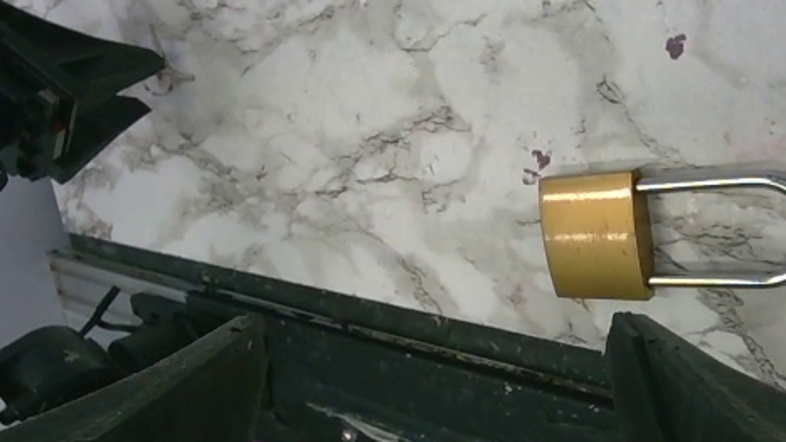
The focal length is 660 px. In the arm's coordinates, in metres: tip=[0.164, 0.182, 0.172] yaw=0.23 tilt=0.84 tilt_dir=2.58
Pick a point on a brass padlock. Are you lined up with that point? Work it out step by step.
Brass padlock: at (596, 237)
Going straight down, the gripper lands at: (688, 195)
Error right in the picture ≈ -0.034 m
Error up in the picture ≈ -0.021 m
Picture right, in the arm's axes = (cos(yaw), sin(yaw)) = (cos(0.23), sin(0.23)) = (0.974, 0.228)
Picture up, in the arm's axes = (-sin(yaw), cos(yaw)) = (-0.228, 0.974)
Move = error right × picture right + error up × picture up = -0.034 × (0.974, 0.228) + (-0.021) × (-0.228, 0.974) = (-0.028, -0.028) m
Target = tip + move = (0.164, 0.182) + (-0.028, -0.028) = (0.136, 0.154) m
Distance to move = √((-0.028)² + (-0.028)²) = 0.040 m
Lined up (within 0.02 m)? 0.040 ≥ 0.02, so no
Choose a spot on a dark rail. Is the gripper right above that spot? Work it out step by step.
Dark rail: at (428, 373)
Going straight down, the gripper lands at: (688, 195)
Error right in the picture ≈ -0.154 m
Error up in the picture ≈ -0.134 m
Picture right, in the arm's axes = (cos(yaw), sin(yaw)) = (cos(0.23), sin(0.23)) = (0.974, 0.228)
Picture up, in the arm's axes = (-sin(yaw), cos(yaw)) = (-0.228, 0.974)
Move = error right × picture right + error up × picture up = -0.154 × (0.974, 0.228) + (-0.134) × (-0.228, 0.974) = (-0.119, -0.166) m
Target = tip + move = (0.164, 0.182) + (-0.119, -0.166) = (0.045, 0.016) m
Distance to move = √((-0.119)² + (-0.166)²) = 0.204 m
Lined up (within 0.02 m)? 0.204 ≥ 0.02, so no
